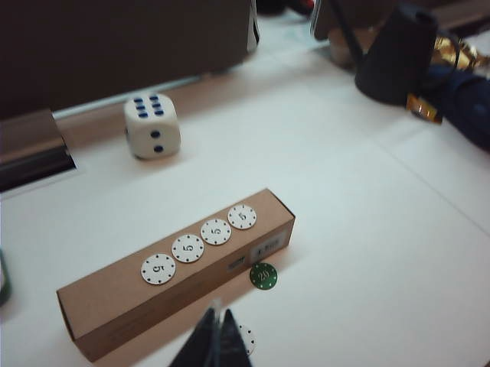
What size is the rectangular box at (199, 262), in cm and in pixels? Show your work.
Actual size ≈ 28.9 cm
Edges: (67, 329), (293, 216)
Apparent size = √((293 - 67)² + (329 - 216)²) = 253 px
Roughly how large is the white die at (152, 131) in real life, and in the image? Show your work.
Actual size ≈ 10.7 cm
Edges: (145, 94), (157, 157)
Apparent size = √((157 - 145)² + (157 - 94)²) = 64 px
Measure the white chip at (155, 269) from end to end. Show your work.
Actual size ≈ 3.8 cm
Edges: (141, 269), (174, 269)
Apparent size = 174 - 141 = 33 px
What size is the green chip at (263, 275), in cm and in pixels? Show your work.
Actual size ≈ 3.7 cm
Edges: (263, 262), (263, 289)
Apparent size = 289 - 262 = 27 px
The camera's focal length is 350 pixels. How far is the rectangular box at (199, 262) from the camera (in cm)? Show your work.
Distance from the camera = focal length × actual size / apparent size = 350 × 28.9 / 253 = 40.0 cm
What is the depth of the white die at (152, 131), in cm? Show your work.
Distance from the camera = focal length × actual size / apparent size = 350 × 10.7 / 64 = 58.5 cm
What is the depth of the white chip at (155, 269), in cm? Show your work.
Distance from the camera = focal length × actual size / apparent size = 350 × 3.8 / 33 = 40.3 cm
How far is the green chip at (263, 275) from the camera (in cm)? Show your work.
Distance from the camera = focal length × actual size / apparent size = 350 × 3.7 / 27 = 48.0 cm
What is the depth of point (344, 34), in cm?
78.7
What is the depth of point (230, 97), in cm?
74.9
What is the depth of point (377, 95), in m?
0.78
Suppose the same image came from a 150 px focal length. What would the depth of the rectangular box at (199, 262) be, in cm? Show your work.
Distance from the camera = focal length × actual size / apparent size = 150 × 28.9 / 253 = 17.1 cm
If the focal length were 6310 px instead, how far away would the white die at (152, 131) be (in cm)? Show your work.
Distance from the camera = focal length × actual size / apparent size = 6310 × 10.7 / 64 = 1055.0 cm
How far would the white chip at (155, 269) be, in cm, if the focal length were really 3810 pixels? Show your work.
Distance from the camera = focal length × actual size / apparent size = 3810 × 3.8 / 33 = 438.7 cm
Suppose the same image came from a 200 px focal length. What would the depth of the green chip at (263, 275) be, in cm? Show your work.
Distance from the camera = focal length × actual size / apparent size = 200 × 3.7 / 27 = 27.4 cm
